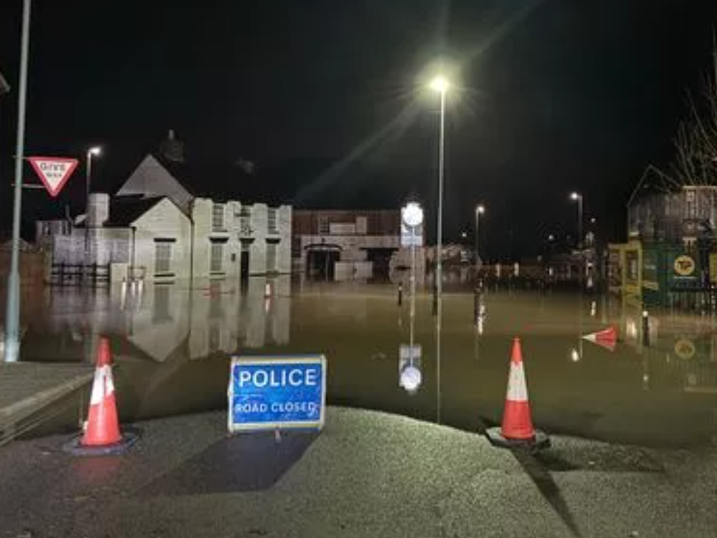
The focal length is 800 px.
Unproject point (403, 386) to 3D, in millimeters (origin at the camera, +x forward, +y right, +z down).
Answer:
(12263, 691, 1795)

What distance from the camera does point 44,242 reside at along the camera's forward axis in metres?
49.0

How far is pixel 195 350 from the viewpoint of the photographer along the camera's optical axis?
16452 mm

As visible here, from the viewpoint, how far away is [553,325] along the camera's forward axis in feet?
73.9

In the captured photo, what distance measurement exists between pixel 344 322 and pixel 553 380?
10.8 metres

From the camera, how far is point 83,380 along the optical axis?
12229 mm

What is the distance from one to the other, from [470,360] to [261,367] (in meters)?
7.48

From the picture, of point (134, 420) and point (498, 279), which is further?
point (498, 279)

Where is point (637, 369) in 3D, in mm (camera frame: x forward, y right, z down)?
(14307, 4966, 1787)

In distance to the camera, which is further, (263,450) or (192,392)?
(192,392)

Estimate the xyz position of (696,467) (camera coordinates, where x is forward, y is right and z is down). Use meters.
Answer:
(7.67, 3.23, 1.89)

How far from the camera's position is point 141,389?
11.9 meters

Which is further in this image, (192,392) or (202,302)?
(202,302)

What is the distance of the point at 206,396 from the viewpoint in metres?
11.4

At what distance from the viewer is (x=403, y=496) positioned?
6623 millimetres

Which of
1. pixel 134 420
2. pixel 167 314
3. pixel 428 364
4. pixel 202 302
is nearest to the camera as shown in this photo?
pixel 134 420

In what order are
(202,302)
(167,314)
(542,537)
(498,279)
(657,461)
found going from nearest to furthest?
(542,537)
(657,461)
(167,314)
(202,302)
(498,279)

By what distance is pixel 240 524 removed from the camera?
590cm

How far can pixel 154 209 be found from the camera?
49.9 m

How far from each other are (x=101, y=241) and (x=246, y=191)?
18.0 metres

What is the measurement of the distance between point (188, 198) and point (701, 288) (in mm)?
36624

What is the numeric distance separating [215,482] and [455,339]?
40.9 feet

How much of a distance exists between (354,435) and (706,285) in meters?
23.7
